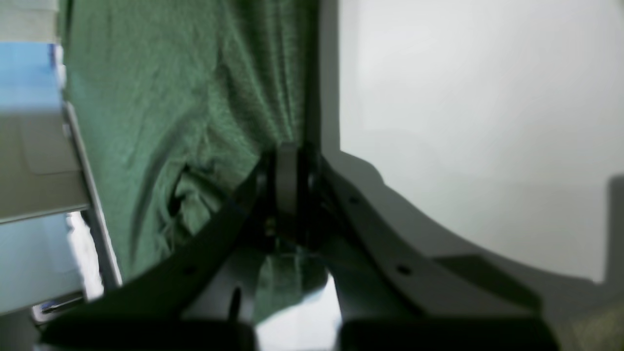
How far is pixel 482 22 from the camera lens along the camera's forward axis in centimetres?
7.6

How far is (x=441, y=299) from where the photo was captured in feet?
0.168

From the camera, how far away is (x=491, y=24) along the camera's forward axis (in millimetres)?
75

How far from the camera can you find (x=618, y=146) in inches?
2.47

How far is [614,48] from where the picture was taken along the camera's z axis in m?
0.061

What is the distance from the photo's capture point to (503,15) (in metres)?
0.073

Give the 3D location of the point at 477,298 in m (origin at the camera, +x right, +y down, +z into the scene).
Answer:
(0.033, 0.024, 0.052)

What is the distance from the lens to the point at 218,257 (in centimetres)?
6.3

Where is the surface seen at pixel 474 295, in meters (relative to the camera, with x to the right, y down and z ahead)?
(0.033, 0.024, 0.052)

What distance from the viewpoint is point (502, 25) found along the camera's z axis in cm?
7.3

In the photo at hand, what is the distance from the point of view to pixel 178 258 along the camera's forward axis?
0.063 m

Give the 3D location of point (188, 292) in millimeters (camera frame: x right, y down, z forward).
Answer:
(-23, 23, 52)
